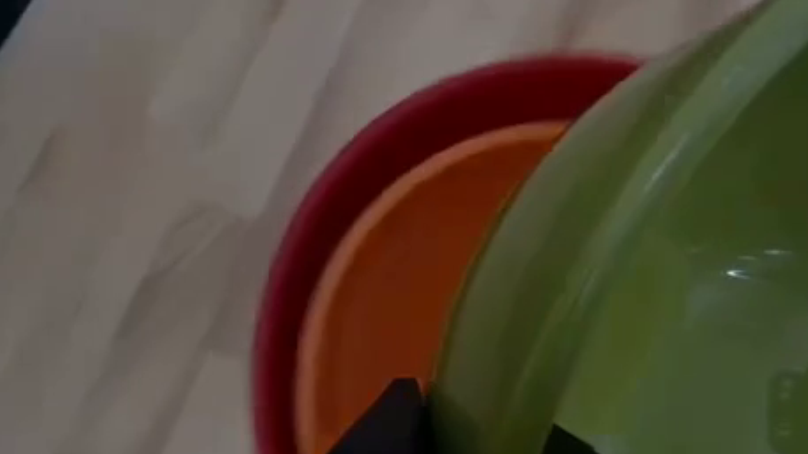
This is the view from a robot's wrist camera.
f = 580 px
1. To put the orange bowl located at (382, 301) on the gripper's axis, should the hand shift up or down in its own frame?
down
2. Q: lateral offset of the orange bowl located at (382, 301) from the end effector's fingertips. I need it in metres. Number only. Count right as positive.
-0.012
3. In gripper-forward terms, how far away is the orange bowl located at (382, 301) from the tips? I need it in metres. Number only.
0.122
